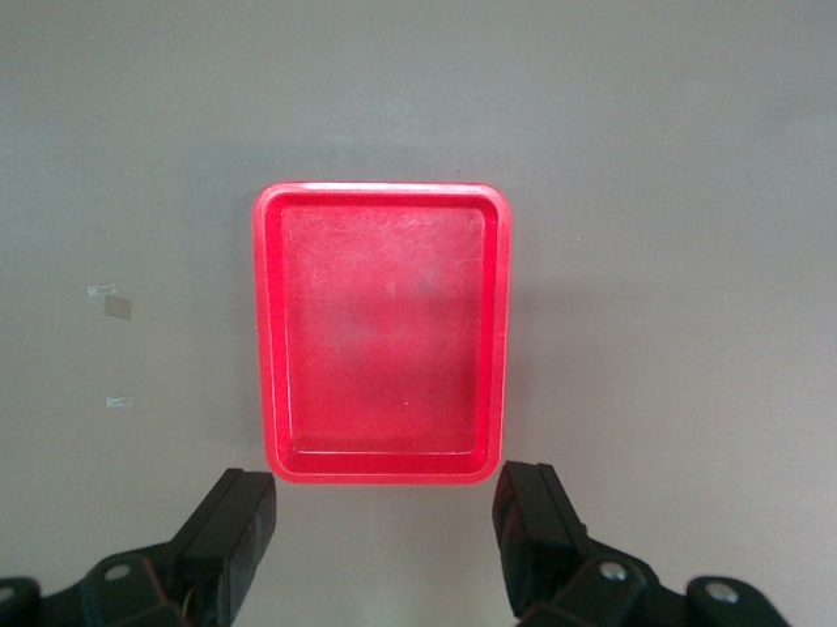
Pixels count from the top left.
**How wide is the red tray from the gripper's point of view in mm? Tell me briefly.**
I'd put it at 261mm.

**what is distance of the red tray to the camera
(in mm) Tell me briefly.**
The depth is 555mm.

